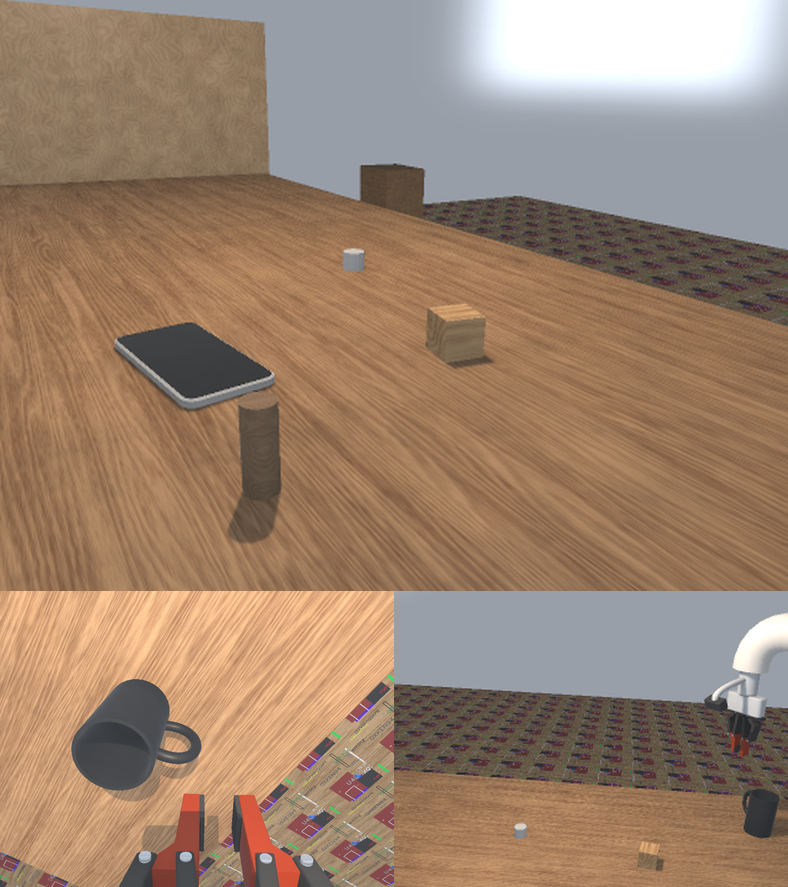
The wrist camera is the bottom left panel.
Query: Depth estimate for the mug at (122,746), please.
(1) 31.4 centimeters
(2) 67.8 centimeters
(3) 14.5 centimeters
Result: (1) 31.4 centimeters
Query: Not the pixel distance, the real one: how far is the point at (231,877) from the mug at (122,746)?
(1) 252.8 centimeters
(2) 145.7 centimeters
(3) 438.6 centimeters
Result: (2) 145.7 centimeters
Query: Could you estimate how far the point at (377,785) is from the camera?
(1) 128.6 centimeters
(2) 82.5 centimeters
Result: (1) 128.6 centimeters
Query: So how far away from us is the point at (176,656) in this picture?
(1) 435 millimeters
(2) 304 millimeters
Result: (2) 304 millimeters
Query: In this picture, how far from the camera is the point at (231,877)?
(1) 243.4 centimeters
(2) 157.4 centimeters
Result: (2) 157.4 centimeters
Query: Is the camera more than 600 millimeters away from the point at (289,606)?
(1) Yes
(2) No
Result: (2) No
